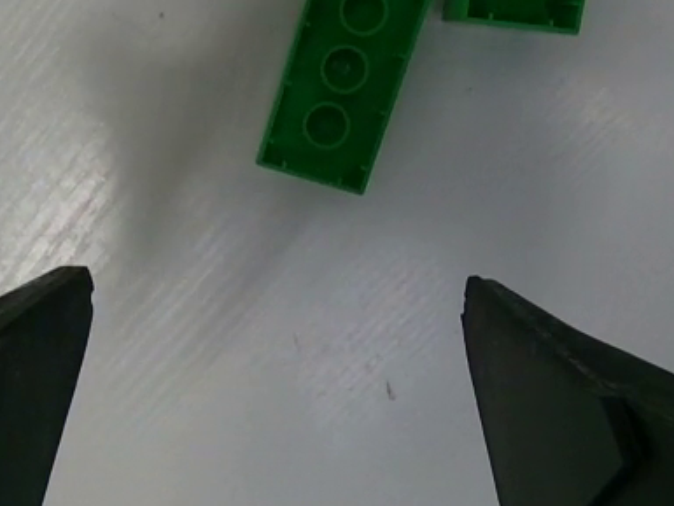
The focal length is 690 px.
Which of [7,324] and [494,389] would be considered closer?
[7,324]

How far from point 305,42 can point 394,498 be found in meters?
0.156

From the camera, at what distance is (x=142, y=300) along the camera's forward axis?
20.9 centimetres

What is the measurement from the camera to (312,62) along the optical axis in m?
0.183

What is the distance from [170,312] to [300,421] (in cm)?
5.6

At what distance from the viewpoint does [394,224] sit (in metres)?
0.210

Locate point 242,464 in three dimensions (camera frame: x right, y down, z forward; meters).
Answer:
(-0.032, 0.070, 0.231)

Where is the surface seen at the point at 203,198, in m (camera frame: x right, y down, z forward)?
(-0.039, -0.016, 0.200)

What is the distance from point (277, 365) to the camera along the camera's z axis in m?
0.221

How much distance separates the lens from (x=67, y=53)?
0.182 metres

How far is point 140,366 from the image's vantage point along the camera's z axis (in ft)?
0.708

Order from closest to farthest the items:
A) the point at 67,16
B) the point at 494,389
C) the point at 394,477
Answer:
the point at 494,389
the point at 67,16
the point at 394,477

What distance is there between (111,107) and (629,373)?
0.151 metres

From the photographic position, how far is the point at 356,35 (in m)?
0.181

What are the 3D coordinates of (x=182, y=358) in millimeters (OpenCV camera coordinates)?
(-49, 33, 216)

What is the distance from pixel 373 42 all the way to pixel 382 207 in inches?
1.96

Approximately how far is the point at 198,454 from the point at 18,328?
0.128 meters

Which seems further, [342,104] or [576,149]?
[576,149]

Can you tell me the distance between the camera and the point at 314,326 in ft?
0.715

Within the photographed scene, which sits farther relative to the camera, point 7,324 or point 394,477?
point 394,477

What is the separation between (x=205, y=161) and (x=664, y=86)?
137 mm

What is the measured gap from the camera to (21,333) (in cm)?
11.4

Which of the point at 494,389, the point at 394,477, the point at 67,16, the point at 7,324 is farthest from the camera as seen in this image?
the point at 394,477
